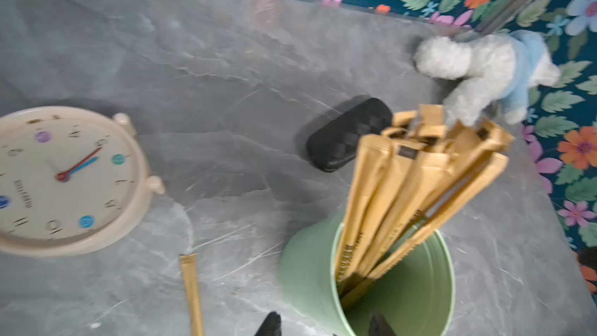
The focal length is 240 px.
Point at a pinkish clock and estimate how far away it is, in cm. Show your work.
Pixel: (65, 179)
Endpoints: (81, 109), (81, 253)
Size in pixels = 253 − 109 = 144 px
True size ≈ 12.7 cm
Depth = focal length × true size ÷ size in pixels = 240 × 12.7 ÷ 144 = 21.2 cm
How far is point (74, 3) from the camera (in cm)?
28.3
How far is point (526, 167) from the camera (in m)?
0.55
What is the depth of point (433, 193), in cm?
15.3
